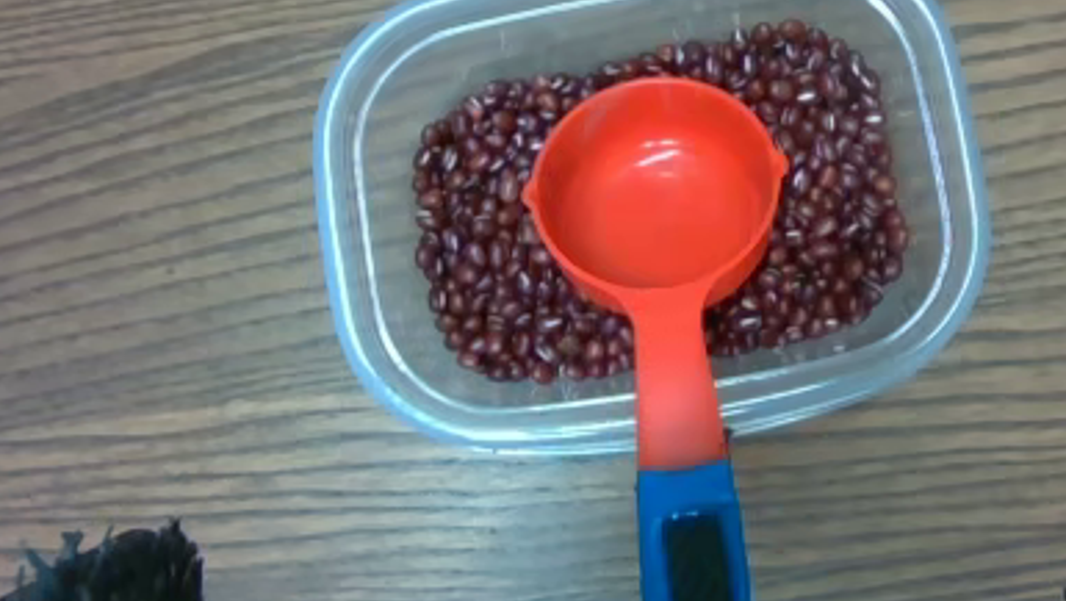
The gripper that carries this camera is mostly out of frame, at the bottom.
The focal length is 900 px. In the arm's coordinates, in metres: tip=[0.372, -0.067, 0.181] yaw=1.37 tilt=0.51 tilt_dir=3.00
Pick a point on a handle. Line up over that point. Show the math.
Handle: at (679, 394)
Spot straight below the gripper: (659, 448)
Error right in the picture ≈ 0.005 m
Error up in the picture ≈ 0.012 m
Picture right, in the arm's axes = (cos(yaw), sin(yaw)) = (cos(1.37), sin(1.37)) = (0.199, 0.980)
Picture up, in the arm's axes = (-sin(yaw), cos(yaw)) = (-0.980, 0.199)
Move = error right * picture right + error up * picture up = 0.005 * (0.199, 0.980) + 0.012 * (-0.980, 0.199) = (-0.011, 0.007) m
Target = tip + move = (0.372, -0.067) + (-0.011, 0.007) = (0.361, -0.060) m
Distance to move = sqrt((-0.011)^2 + 0.007^2) = 0.013 m
Lined up to begin with (within 0.02 m)? 0.013 < 0.02, so yes
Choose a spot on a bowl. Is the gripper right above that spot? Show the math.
Bowl: at (574, 9)
Spot straight below the gripper: (659, 448)
Error right in the picture ≈ -0.023 m
Error up in the picture ≈ 0.108 m
Picture right, in the arm's axes = (cos(yaw), sin(yaw)) = (cos(1.37), sin(1.37)) = (0.199, 0.980)
Picture up, in the arm's axes = (-sin(yaw), cos(yaw)) = (-0.980, 0.199)
Move = error right * picture right + error up * picture up = -0.023 * (0.199, 0.980) + 0.108 * (-0.980, 0.199) = (-0.110, -0.001) m
Target = tip + move = (0.372, -0.067) + (-0.110, -0.001) = (0.262, -0.068) m
Distance to move = sqrt((-0.110)^2 + (-0.001)^2) = 0.110 m
Lined up (within 0.02 m)? 0.110 >= 0.02, so no
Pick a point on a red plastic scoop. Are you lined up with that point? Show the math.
Red plastic scoop: at (660, 170)
Spot straight below the gripper: (659, 448)
Error right in the picture ≈ -0.001 m
Error up in the picture ≈ 0.071 m
Picture right, in the arm's axes = (cos(yaw), sin(yaw)) = (cos(1.37), sin(1.37)) = (0.199, 0.980)
Picture up, in the arm's axes = (-sin(yaw), cos(yaw)) = (-0.980, 0.199)
Move = error right * picture right + error up * picture up = -0.001 * (0.199, 0.980) + 0.071 * (-0.980, 0.199) = (-0.070, 0.013) m
Target = tip + move = (0.372, -0.067) + (-0.070, 0.013) = (0.302, -0.054) m
Distance to move = sqrt((-0.070)^2 + 0.013^2) = 0.071 m
Lined up (within 0.02 m)? 0.071 >= 0.02, so no
